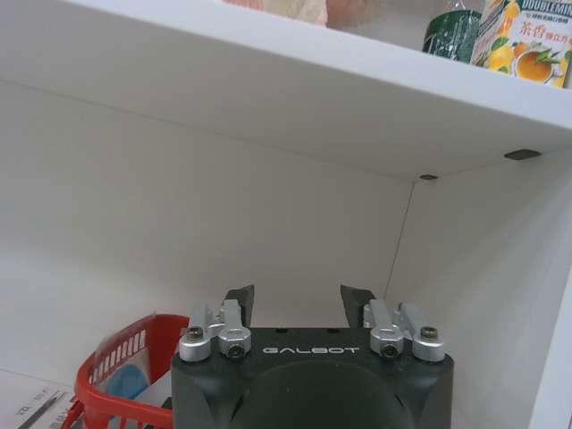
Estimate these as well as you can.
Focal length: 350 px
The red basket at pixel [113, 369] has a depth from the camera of 29.4 cm.
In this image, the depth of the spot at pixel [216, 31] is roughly 15.9 cm.
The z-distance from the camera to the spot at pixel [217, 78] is 21.2 cm.
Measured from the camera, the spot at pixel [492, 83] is 16.1 cm away.
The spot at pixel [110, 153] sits 39.2 cm from the camera.
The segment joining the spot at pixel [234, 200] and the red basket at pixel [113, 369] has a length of 20.1 cm.
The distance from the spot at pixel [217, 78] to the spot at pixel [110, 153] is 23.8 cm.
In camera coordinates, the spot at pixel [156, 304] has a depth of 39.6 cm.
